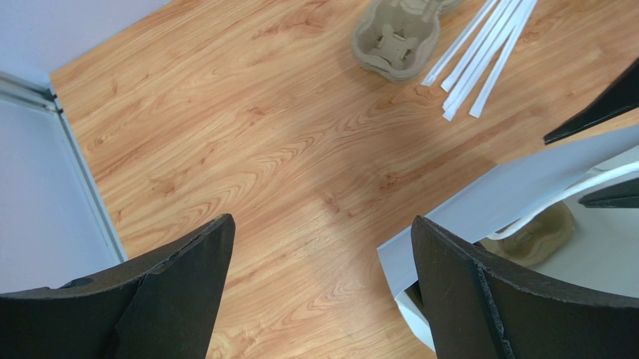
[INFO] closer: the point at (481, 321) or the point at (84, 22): The point at (481, 321).
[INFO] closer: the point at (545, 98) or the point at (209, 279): The point at (209, 279).
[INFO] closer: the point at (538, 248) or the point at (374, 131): The point at (538, 248).
